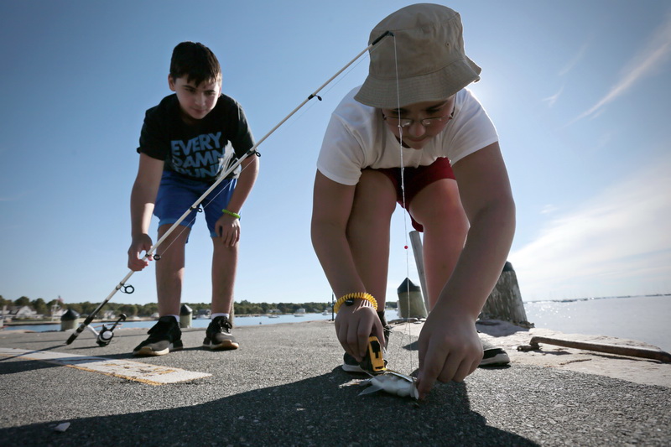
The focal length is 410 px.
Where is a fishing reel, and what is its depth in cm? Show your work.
Pixel: (106, 332)
Opposite edges: (96, 341), (125, 315)
Apparent size = sqrt((125 - 96)^2 + (341 - 315)^2) = 39 px
True size: about 14.1 cm
Distance from the camera = focal length * true size / apparent size = 410 * 14.1 / 39 = 148.2 cm
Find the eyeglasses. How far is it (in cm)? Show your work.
Pixel: (421, 122)
Opposite edges: (384, 120), (454, 116)
Apparent size = sqrt((454 - 384)^2 + (120 - 116)^2) = 70 px
True size: about 13.1 cm
Distance from the camera = focal length * true size / apparent size = 410 * 13.1 / 70 = 76.7 cm
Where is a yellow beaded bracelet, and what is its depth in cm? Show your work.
Pixel: (355, 297)
Opposite edges: (333, 304), (374, 298)
Apparent size = sqrt((374 - 333)^2 + (304 - 298)^2) = 41 px
True size: about 7.4 cm
Distance from the camera = focal length * true size / apparent size = 410 * 7.4 / 41 = 74.0 cm
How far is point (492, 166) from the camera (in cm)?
78.6
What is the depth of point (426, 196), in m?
1.063
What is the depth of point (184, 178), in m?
1.552
